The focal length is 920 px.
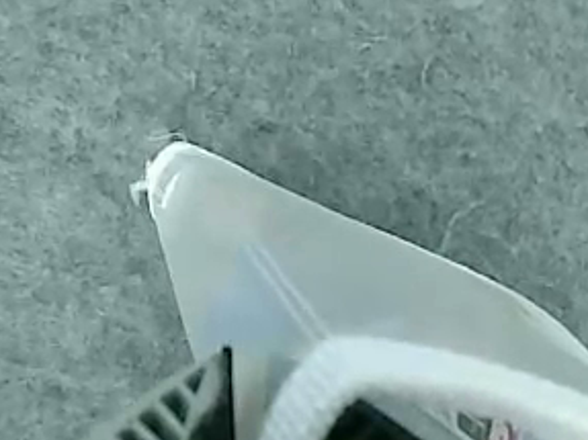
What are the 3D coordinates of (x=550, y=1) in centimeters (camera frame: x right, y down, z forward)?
(9.5, -8.1, 34.4)

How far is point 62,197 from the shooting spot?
278mm

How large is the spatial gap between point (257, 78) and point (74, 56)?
56 millimetres

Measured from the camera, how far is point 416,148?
31.5 cm

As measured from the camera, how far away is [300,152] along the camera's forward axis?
0.989 feet

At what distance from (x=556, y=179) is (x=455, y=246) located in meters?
0.048

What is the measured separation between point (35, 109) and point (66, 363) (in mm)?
76

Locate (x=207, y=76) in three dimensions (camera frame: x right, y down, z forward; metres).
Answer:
(-0.027, -0.045, 0.299)

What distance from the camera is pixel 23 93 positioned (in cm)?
28.3

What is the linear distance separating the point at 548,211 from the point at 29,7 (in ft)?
0.600

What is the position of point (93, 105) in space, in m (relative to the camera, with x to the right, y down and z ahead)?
(-0.061, -0.034, 0.288)

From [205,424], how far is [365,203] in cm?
19.4

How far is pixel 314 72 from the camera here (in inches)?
12.19

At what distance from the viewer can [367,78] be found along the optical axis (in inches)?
12.42

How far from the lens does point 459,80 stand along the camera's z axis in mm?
326

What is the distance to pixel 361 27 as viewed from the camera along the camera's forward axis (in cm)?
31.9

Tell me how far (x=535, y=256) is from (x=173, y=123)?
0.131 meters

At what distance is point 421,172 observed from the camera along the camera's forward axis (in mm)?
313
